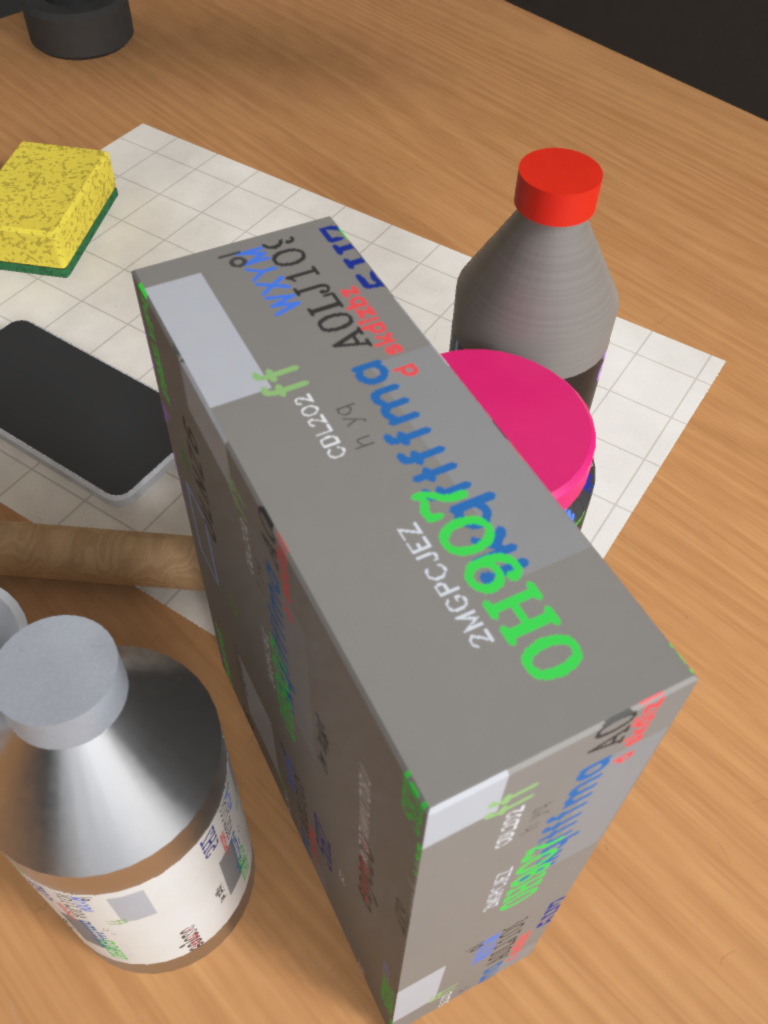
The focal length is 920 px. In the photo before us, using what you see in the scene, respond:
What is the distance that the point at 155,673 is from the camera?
0.257 meters

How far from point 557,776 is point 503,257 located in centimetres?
22.7

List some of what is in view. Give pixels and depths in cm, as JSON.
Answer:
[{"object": "box", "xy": [398, 610], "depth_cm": 17.6}, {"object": "bottle", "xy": [120, 795], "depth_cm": 23.6}]

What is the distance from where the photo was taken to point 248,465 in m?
0.197

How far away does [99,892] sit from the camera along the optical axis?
0.250m

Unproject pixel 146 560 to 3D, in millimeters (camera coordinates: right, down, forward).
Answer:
(-105, 21, 408)

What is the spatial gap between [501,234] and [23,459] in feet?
0.889

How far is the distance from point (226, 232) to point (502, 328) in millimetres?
305

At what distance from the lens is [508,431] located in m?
0.324

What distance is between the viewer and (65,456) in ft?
1.521

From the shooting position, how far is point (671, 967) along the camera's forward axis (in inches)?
13.07

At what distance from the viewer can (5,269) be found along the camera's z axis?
564 mm

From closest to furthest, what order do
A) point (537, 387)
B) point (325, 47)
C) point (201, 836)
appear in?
1. point (201, 836)
2. point (537, 387)
3. point (325, 47)

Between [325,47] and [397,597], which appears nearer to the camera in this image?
[397,597]

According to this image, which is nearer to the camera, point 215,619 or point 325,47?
point 215,619

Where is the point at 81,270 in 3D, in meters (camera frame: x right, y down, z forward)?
(-0.186, -0.148, 0.568)

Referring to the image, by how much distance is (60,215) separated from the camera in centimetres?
54.8
